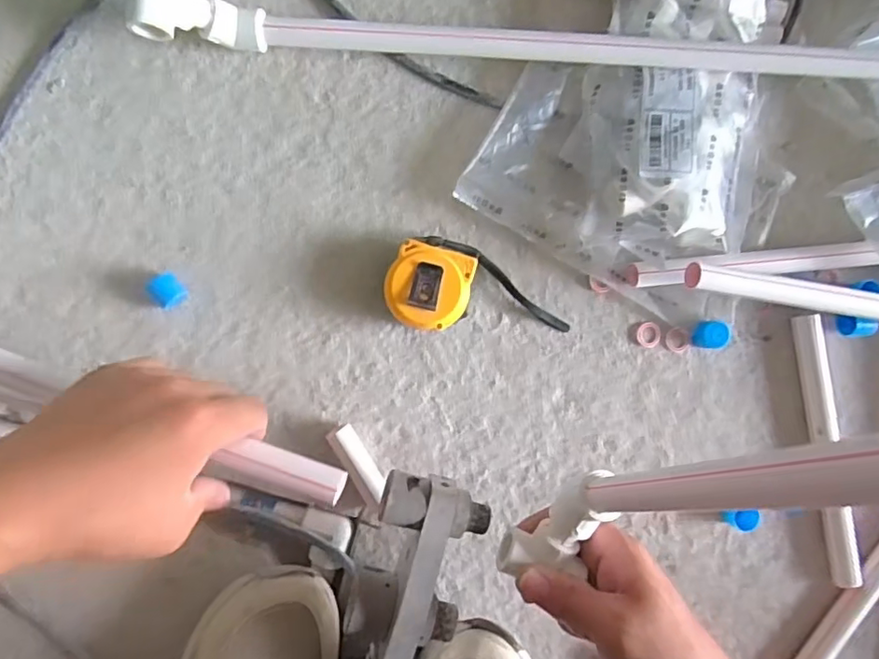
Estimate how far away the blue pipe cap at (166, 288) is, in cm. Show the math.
Endpoints: (153, 275), (178, 305)
Physical size ≈ 3.0 cm
Size in the image = sqrt((178 - 153)^2 + (305 - 275)^2) = 39 px
Focal length ≈ 590 px
Depth = focal length * physical size / size in the image = 590 * 3.0 / 39 = 45.4 cm
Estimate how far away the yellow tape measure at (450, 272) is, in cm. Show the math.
Endpoints: (396, 320), (566, 322)
Physical size ≈ 13.2 cm
Size in the image = sqrt((566 - 396)^2 + (322 - 320)^2) = 170 px
Depth = focal length * physical size / size in the image = 590 * 13.2 / 170 = 45.8 cm
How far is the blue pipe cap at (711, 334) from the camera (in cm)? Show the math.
Endpoints: (691, 334), (731, 334)
Physical size ≈ 3.3 cm
Size in the image = 731 - 691 = 40 px
Depth = focal length * physical size / size in the image = 590 * 3.3 / 40 = 48.7 cm
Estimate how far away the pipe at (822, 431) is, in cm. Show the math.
Endpoints: (805, 316), (848, 588)
Physical size ≈ 23.0 cm
Size in the image = sqrt((848 - 805)^2 + (588 - 316)^2) = 275 px
Depth = focal length * physical size / size in the image = 590 * 23.0 / 275 = 49.3 cm
